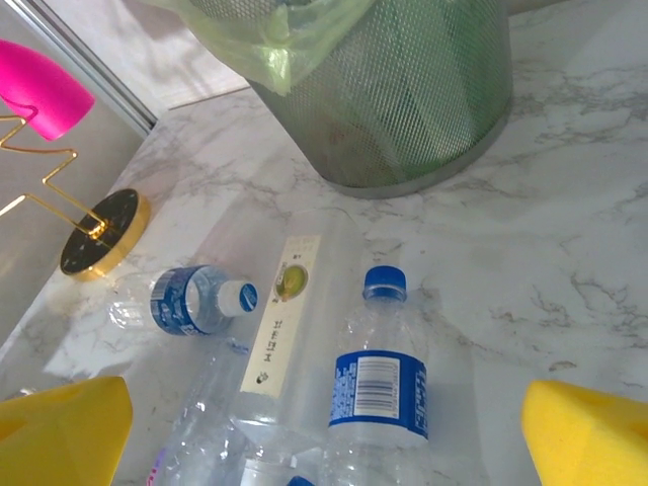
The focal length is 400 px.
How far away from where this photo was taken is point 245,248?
1.418 ft

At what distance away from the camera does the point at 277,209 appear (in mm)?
444

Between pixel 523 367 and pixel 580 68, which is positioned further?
pixel 580 68

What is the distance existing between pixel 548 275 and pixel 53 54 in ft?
2.725

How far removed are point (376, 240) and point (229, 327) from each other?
160 mm

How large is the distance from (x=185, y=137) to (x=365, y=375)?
57.0cm

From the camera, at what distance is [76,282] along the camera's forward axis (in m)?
0.566

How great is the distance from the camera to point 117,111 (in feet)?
2.542

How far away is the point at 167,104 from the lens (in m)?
0.775

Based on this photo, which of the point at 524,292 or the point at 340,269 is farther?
the point at 340,269

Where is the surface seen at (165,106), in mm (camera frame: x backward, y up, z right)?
(-780, 275, -312)

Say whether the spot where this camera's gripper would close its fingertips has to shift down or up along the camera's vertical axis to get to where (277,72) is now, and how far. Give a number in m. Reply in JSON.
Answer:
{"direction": "up", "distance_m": 0.139}

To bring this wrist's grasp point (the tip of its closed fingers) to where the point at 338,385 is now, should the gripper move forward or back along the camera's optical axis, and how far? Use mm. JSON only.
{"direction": "forward", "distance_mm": 144}

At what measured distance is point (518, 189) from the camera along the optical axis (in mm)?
314

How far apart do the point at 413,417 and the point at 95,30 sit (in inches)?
30.44

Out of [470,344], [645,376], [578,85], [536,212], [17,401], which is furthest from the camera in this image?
[578,85]

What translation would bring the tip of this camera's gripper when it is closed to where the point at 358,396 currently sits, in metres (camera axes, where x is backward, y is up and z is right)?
(-0.128, -0.048, 0.019)

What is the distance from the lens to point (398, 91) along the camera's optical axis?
0.914 ft

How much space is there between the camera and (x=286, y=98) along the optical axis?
302 mm

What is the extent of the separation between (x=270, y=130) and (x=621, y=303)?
0.444m

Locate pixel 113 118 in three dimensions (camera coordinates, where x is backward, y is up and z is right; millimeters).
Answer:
(-775, 250, -411)

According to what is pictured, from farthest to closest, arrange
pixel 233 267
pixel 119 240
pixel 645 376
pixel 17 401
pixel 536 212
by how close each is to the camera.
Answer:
pixel 119 240, pixel 233 267, pixel 536 212, pixel 645 376, pixel 17 401

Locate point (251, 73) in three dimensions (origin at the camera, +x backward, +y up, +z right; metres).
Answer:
(-0.253, 0.110, -0.046)

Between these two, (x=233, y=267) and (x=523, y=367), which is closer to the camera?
(x=523, y=367)

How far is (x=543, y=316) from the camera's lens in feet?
0.835

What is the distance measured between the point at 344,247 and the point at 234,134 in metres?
0.356

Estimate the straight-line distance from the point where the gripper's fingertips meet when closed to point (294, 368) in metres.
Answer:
0.170
